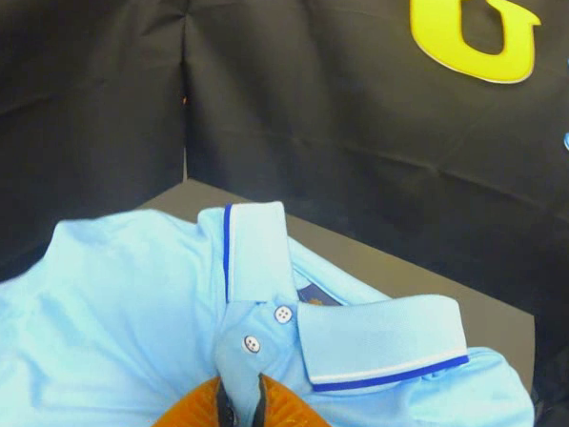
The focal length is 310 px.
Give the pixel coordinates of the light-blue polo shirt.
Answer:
[108, 342]

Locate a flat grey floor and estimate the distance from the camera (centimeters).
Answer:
(490, 323), 21.1 centimeters

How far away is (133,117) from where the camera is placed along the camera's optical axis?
57.1 cm

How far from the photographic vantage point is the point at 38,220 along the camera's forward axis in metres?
0.501

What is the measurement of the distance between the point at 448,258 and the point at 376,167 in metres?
0.314

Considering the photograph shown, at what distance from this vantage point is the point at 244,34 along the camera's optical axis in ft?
1.870

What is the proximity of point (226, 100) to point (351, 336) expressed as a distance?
0.640 metres

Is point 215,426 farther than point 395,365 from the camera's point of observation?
No

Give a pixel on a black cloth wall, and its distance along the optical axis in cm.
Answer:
[60,93], 44.3 cm

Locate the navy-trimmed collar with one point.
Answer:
(379, 340)

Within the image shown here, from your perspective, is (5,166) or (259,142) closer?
(5,166)

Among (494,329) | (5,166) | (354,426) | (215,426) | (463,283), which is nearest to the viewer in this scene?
(215,426)

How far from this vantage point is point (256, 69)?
0.616 meters

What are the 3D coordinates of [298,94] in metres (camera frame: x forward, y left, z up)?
(0.646, -0.038, 0.303)

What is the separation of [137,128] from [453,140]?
2.194 ft

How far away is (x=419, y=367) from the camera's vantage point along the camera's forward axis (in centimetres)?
14.4

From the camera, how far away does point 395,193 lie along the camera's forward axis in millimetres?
705

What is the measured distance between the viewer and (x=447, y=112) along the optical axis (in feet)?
1.895

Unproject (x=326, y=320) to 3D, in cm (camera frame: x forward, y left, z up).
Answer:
(17.1, -2.6, -7.1)

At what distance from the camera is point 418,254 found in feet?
2.434

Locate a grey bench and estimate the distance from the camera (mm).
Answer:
(394,271), 270 mm

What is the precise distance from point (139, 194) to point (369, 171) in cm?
52.7
